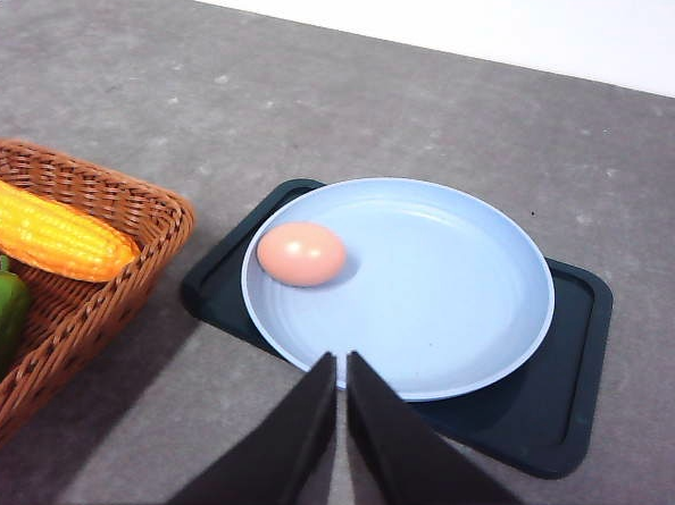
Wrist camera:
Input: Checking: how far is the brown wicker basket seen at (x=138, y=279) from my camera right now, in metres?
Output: approximately 0.286 m
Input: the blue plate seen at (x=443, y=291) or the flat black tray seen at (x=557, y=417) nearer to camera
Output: the flat black tray
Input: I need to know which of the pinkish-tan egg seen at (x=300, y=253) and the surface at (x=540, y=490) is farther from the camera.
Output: the pinkish-tan egg seen at (x=300, y=253)
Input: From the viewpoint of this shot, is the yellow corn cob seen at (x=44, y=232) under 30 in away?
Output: yep
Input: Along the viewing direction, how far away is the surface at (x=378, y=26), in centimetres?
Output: approximately 68.9 cm
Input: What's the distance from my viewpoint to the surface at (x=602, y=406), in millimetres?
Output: approximately 303 mm
